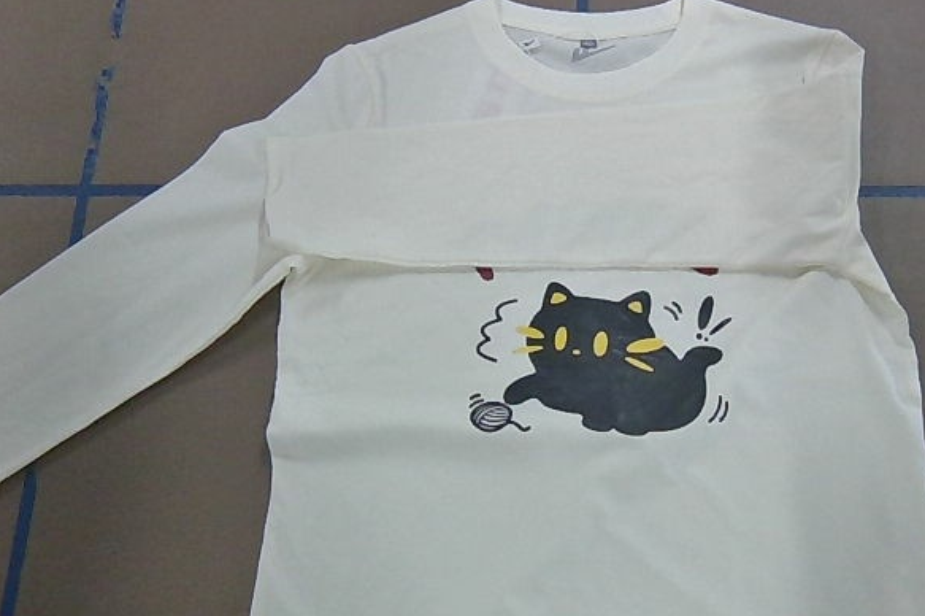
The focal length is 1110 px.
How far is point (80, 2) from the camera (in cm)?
95.9
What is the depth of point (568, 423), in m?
0.815
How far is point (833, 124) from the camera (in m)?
0.893
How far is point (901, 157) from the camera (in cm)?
91.1
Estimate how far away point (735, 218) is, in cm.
88.6
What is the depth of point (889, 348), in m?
0.850
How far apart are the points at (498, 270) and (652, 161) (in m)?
0.156
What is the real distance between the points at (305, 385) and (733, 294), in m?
0.334
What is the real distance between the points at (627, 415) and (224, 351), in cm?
31.3
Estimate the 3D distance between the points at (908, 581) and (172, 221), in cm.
62.6
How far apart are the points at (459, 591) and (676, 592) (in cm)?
15.4
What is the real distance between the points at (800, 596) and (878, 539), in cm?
7.0
